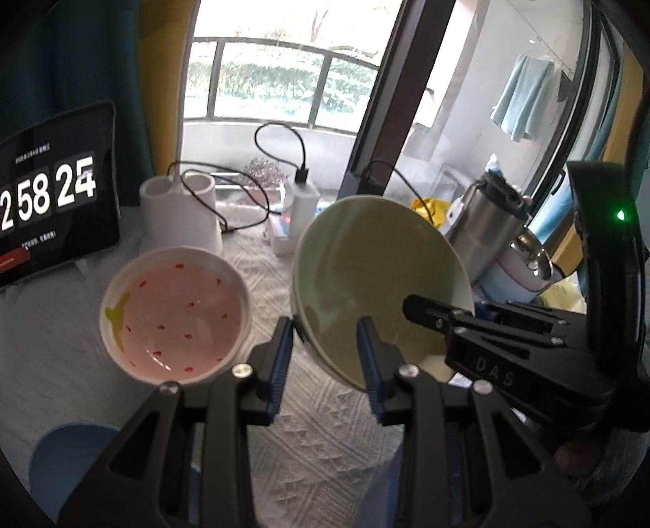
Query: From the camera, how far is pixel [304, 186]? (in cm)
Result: 26.6 centimetres
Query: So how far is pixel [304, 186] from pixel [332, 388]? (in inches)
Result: 8.1 inches
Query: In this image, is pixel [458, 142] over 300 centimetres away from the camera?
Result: No
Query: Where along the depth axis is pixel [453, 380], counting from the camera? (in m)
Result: 0.220 metres
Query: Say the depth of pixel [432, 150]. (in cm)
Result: 196.6 centimetres
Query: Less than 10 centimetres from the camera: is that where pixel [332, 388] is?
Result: No
